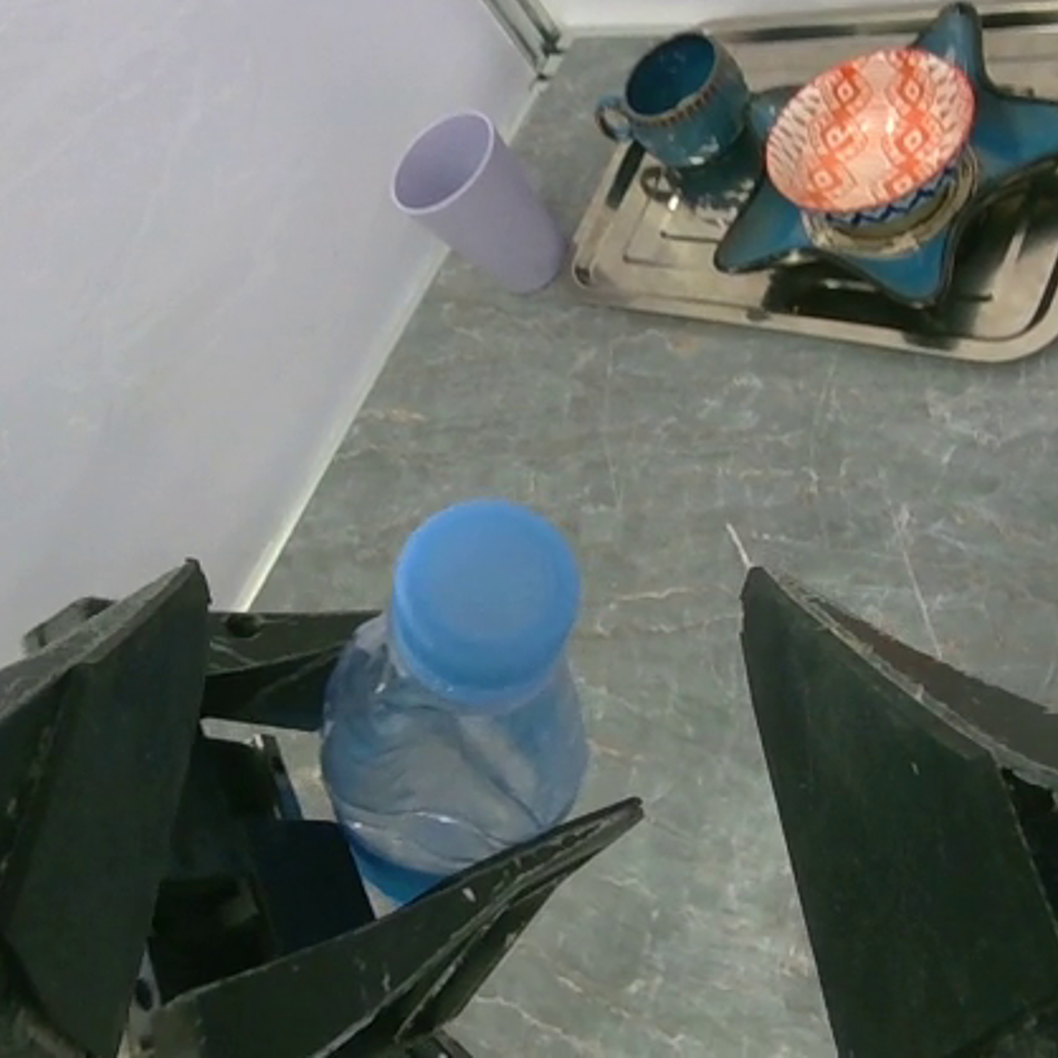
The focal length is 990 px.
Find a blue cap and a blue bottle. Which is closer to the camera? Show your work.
Blue cap: at (484, 583), depth ≈ 16.8 cm
Blue bottle: at (456, 753), depth ≈ 20.6 cm
Comparison: 16.8 < 20.6
Closer: blue cap
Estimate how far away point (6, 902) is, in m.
0.086
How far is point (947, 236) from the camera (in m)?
0.548
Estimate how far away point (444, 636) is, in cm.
16.4
